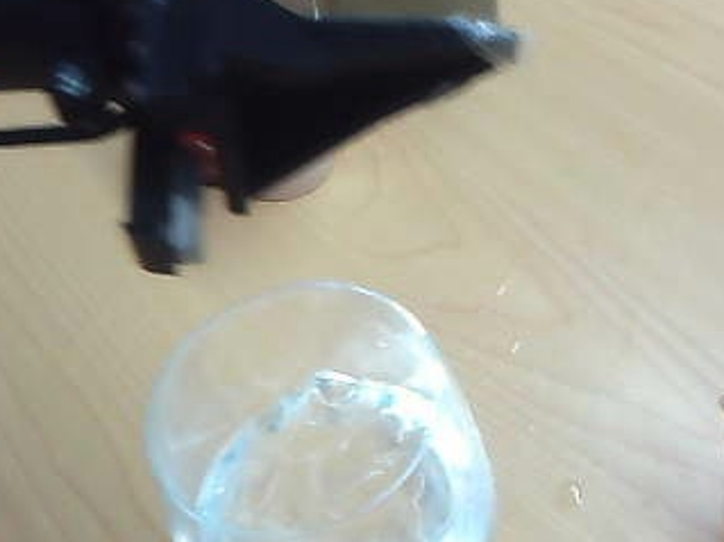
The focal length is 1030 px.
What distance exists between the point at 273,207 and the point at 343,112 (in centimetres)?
28.5

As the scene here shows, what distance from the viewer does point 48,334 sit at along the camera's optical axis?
1.688ft

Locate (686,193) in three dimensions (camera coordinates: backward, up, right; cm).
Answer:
(-50.1, 3.8, 15.8)

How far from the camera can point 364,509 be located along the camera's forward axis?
0.24 meters

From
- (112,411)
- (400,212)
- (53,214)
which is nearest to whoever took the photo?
(112,411)

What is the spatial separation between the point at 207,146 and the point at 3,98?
17.79 inches

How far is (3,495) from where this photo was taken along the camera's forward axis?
0.46 m

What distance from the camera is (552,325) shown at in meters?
0.46

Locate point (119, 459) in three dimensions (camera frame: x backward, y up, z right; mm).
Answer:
(-459, -84, -108)

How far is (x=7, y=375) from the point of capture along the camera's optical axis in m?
0.50

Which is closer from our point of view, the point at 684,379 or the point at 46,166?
the point at 684,379

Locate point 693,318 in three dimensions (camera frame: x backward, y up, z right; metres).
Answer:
(-0.452, -0.021, 0.146)

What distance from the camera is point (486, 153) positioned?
543 mm

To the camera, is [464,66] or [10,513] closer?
[464,66]

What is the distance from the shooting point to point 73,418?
0.48 metres

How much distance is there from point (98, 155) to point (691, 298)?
0.34m

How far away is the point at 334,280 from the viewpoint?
1.655 feet

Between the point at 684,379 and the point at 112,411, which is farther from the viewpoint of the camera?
the point at 112,411

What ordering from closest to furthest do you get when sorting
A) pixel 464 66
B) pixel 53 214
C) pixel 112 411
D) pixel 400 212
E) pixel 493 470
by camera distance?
pixel 464 66 → pixel 493 470 → pixel 112 411 → pixel 400 212 → pixel 53 214

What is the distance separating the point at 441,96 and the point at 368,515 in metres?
0.11

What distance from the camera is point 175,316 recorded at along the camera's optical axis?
508 mm

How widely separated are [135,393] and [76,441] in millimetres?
33

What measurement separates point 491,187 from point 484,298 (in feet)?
0.24
